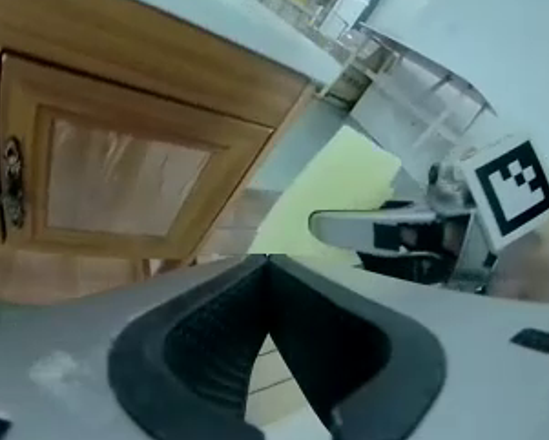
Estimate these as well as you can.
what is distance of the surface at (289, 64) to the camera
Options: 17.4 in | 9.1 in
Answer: 9.1 in
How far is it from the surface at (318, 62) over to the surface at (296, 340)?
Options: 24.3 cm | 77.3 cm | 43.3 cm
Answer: 24.3 cm
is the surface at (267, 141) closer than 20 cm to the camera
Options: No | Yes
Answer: No
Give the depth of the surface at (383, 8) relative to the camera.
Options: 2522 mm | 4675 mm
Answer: 2522 mm
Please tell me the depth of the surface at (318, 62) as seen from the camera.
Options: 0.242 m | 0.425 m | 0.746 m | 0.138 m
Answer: 0.242 m
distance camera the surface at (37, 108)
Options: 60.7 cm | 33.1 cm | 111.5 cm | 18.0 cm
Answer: 18.0 cm
